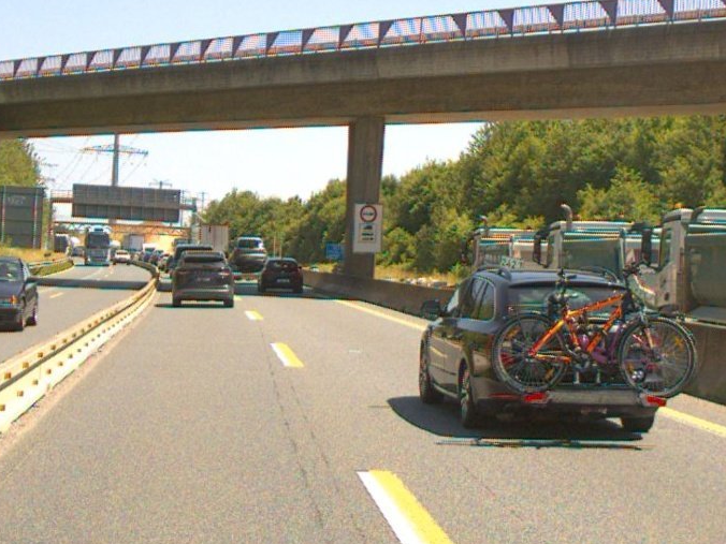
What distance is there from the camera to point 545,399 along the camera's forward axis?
13800 mm

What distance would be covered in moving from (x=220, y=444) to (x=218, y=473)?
1837mm

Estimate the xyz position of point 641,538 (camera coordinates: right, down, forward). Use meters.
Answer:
(1.58, 1.44, 9.93)

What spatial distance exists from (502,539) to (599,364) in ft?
15.6

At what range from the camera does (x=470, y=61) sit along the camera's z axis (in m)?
63.8

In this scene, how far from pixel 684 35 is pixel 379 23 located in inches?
605

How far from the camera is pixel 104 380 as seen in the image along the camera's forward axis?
68.2 feet

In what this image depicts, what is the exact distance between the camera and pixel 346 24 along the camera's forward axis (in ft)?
227

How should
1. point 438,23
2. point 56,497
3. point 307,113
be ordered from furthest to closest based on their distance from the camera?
point 307,113
point 438,23
point 56,497

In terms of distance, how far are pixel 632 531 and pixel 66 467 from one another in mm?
4336

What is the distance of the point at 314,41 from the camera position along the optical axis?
71109mm

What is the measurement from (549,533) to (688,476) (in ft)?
9.67

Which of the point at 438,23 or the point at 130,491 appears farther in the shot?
the point at 438,23

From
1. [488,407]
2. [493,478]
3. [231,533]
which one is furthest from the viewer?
[488,407]

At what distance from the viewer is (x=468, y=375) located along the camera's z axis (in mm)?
15760

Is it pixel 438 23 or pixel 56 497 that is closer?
pixel 56 497

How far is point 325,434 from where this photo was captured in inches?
589

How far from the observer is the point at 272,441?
46.9 ft

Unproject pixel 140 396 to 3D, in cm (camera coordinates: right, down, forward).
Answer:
(-240, 127, 1855)

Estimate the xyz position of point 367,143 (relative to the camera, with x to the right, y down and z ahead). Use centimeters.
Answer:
(17, -526, 7414)

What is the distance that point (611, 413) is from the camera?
14.1 metres

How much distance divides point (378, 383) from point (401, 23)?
47144 mm

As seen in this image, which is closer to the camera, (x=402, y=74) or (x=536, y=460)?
(x=536, y=460)
